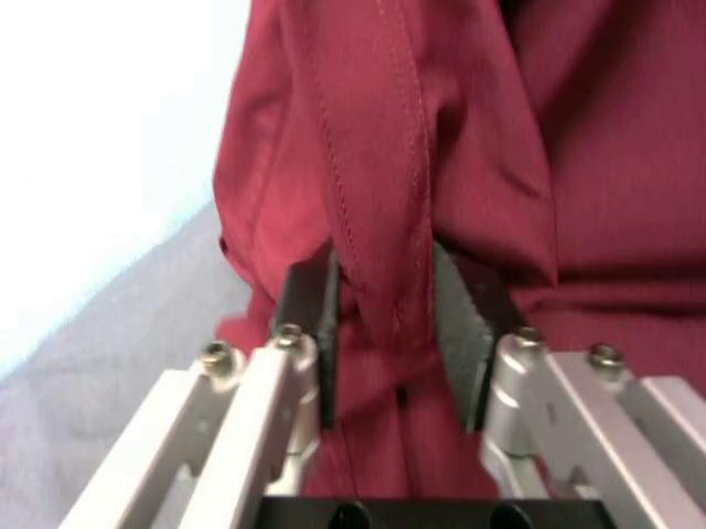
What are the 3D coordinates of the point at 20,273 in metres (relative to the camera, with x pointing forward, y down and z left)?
(0.334, 0.003, 0.310)

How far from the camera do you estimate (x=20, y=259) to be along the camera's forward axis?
1.088 ft

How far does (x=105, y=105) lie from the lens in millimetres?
336

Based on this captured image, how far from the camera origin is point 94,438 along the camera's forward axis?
0.816 ft

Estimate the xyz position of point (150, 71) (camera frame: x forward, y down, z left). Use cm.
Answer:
(34.8, -14.5, 19.5)

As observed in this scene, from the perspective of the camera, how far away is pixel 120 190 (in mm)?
362

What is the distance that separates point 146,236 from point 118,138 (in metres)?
0.080

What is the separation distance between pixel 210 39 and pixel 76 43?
115 millimetres

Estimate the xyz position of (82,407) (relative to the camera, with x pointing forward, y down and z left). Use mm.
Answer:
(274, 80, 206)

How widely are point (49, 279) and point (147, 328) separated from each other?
5.15 inches

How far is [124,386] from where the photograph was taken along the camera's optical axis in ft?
0.895

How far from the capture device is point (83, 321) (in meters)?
0.355

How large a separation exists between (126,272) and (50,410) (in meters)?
0.128

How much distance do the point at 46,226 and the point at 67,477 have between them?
0.645 feet

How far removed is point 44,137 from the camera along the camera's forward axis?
1.042 feet

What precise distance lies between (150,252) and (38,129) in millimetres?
125

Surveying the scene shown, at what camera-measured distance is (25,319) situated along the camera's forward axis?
346mm

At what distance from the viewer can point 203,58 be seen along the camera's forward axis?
1.214 ft
